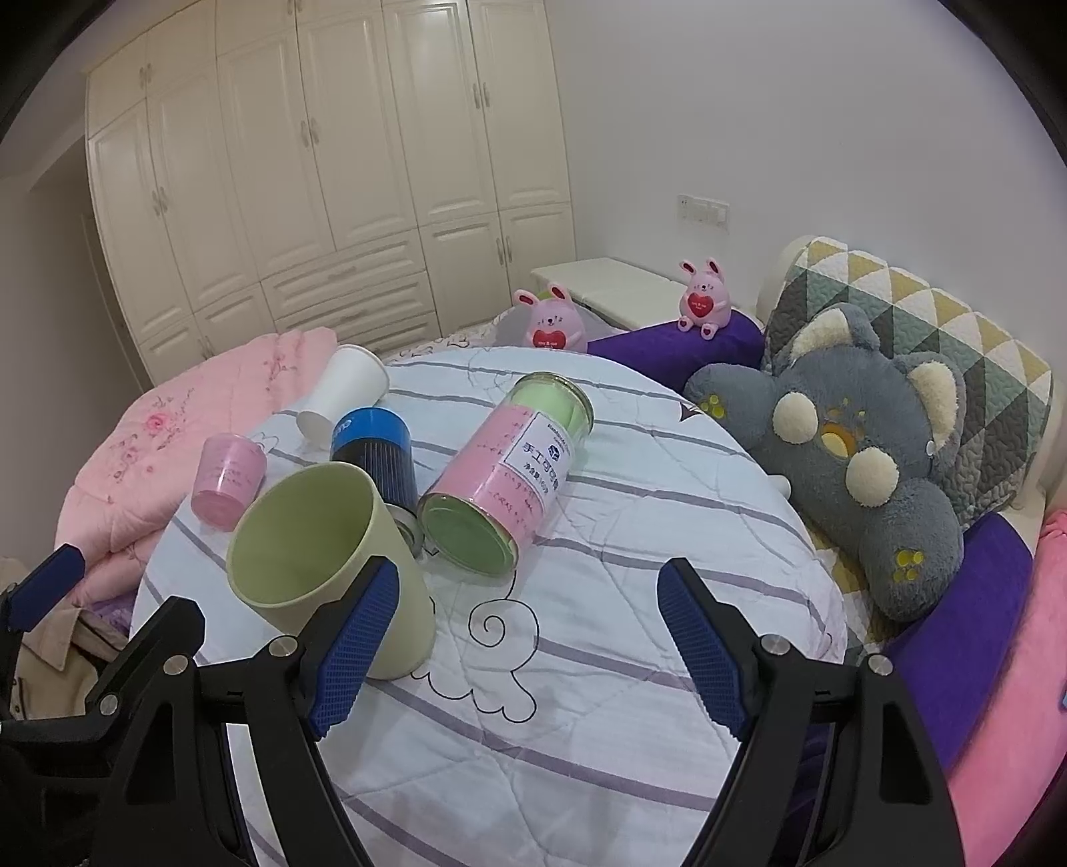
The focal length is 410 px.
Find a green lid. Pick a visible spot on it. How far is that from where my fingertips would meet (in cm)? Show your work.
Where the fingertips would meet: at (530, 570), depth ≈ 12.9 cm
Green lid: at (468, 537), depth ≈ 22.0 cm
Forward = object depth − fingertip depth = 22.0 − 12.9 = 9.1 cm
Right of the fingertips ≈ -3.3 cm
Down from the fingertips ≈ 0.7 cm
Straight-line distance = √(forward² + right² + down²) = √(9.1² + (-3.3)² + 0.7²) = 9.7 cm
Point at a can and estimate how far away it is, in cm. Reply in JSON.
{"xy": [487, 507], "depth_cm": 20.4}
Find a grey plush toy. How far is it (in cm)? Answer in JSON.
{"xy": [861, 429], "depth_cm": 49.0}
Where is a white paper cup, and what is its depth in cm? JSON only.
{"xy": [353, 381], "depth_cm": 35.8}
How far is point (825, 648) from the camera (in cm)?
21.7
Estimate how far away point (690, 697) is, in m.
0.163
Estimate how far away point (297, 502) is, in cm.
17.9
